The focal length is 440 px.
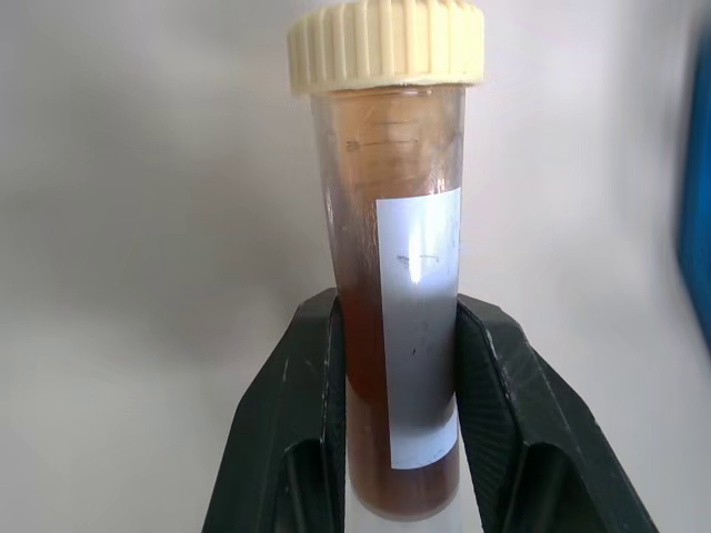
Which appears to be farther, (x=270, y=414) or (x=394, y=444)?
(x=394, y=444)

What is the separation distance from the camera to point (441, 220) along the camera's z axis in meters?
0.076

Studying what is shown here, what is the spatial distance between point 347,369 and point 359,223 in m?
0.031

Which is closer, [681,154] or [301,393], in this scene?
[301,393]

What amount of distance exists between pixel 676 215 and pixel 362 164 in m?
0.126

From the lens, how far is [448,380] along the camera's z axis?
87 mm

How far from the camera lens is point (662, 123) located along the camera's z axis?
142 mm

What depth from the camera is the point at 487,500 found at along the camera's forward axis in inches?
2.79

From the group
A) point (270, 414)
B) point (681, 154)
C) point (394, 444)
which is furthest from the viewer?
point (681, 154)

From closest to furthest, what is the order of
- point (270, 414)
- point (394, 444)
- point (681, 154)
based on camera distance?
point (270, 414)
point (394, 444)
point (681, 154)

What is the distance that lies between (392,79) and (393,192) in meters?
0.017

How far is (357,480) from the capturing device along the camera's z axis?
9.8cm

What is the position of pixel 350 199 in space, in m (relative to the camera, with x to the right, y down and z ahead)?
(-0.002, -0.012, 0.075)

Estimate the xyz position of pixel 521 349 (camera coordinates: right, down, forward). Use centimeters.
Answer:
(2.6, 1.3, 7.0)

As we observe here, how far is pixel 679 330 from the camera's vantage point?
0.502 ft

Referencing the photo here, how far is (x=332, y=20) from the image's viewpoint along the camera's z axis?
0.065m

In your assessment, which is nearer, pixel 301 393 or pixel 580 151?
pixel 301 393

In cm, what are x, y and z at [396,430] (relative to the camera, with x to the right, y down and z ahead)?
(0.7, 3.2, 8.6)

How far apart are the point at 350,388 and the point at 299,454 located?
31 mm

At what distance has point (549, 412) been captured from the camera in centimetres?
6.1

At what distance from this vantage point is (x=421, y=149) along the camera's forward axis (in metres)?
0.071

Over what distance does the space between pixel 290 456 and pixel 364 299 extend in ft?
0.100
